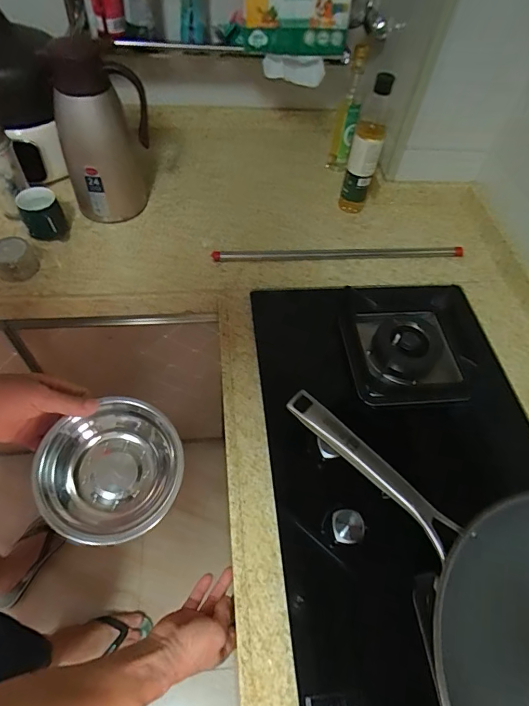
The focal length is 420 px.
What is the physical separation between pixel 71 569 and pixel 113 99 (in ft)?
3.72

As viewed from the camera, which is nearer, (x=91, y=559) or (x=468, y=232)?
(x=468, y=232)

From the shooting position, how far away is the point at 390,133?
0.88 m

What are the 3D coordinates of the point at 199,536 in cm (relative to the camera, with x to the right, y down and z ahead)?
(-19.2, 54.0, 122.5)

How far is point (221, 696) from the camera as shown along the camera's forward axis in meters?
1.05

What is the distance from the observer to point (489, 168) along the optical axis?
3.170 feet

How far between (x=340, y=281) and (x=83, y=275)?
49.1 cm

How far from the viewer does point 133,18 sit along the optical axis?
0.86 metres

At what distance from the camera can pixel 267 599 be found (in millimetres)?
500

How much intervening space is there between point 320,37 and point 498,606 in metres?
0.97

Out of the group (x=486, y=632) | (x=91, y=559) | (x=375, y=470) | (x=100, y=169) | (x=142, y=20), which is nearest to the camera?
(x=375, y=470)

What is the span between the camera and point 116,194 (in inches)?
32.11

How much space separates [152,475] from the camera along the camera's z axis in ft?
1.62

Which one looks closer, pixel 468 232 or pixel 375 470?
pixel 375 470

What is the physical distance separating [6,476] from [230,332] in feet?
3.45

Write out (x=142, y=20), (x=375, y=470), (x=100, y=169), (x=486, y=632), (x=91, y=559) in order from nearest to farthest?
1. (x=375, y=470)
2. (x=486, y=632)
3. (x=100, y=169)
4. (x=142, y=20)
5. (x=91, y=559)

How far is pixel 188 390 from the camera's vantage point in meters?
1.10

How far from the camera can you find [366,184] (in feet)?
2.88

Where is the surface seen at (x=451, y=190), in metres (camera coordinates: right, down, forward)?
(0.424, -0.370, 0.946)

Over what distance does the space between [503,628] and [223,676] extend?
88.0 cm

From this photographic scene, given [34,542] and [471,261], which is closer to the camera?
[471,261]

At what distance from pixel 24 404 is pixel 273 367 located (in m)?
0.49

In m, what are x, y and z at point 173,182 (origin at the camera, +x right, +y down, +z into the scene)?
(-0.215, -0.404, 0.987)
